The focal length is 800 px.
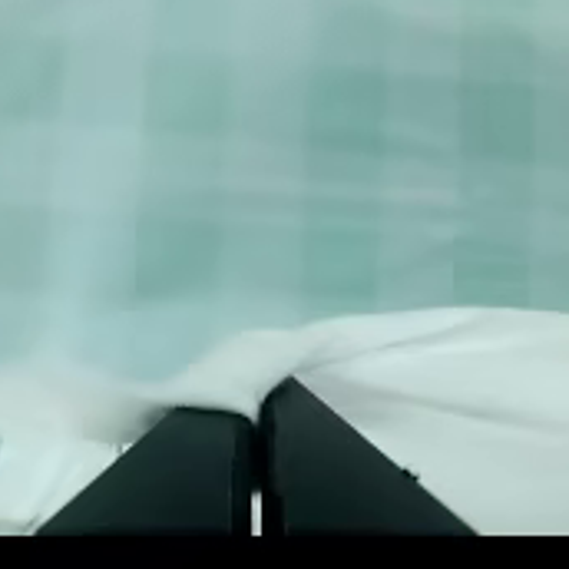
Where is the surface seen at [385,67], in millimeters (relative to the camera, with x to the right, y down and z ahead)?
(49, -106, 388)

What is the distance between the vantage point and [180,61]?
1.218 ft

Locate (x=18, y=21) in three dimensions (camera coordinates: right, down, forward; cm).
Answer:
(-12.2, -12.1, 36.0)

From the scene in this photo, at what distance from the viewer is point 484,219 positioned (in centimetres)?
39.3

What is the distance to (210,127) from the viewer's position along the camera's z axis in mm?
375

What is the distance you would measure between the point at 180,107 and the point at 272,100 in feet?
0.14

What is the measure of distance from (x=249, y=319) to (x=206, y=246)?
40 millimetres

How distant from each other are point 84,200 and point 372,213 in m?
0.14

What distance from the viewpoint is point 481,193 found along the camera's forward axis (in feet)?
1.29

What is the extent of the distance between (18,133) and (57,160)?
0.83 inches

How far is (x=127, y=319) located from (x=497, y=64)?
0.725 ft

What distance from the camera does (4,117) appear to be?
1.180ft

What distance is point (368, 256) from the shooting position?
0.38 meters

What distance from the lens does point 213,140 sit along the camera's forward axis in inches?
14.74

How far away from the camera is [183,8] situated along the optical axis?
1.216 ft

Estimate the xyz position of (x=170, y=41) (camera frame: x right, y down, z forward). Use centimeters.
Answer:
(-5.4, -11.4, 37.0)

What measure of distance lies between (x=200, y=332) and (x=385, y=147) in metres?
0.13

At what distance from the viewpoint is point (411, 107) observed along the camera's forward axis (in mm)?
390
